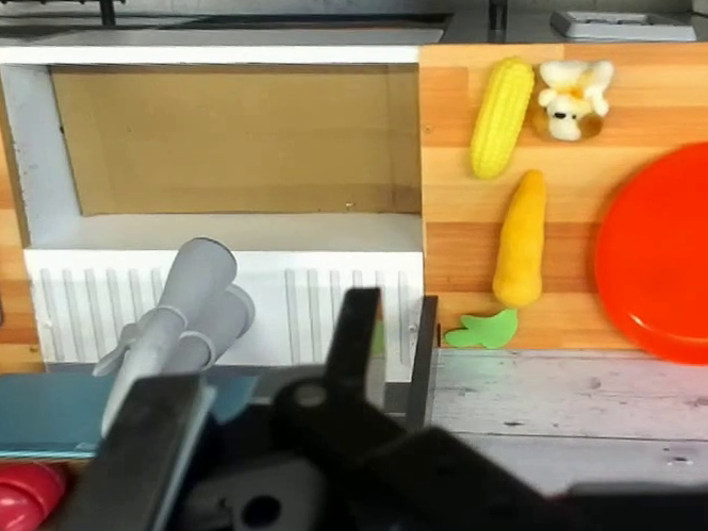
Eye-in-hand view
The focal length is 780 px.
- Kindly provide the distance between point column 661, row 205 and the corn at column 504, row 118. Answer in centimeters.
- 14.7 cm
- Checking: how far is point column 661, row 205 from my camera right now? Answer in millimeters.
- Approximately 568 mm.
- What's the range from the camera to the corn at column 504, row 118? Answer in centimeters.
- That's 52.8 cm.
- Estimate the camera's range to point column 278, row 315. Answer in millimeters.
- Looks like 666 mm.
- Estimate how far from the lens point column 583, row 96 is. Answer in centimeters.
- The depth is 51.2 cm.
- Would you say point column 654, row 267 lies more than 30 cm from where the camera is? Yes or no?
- yes
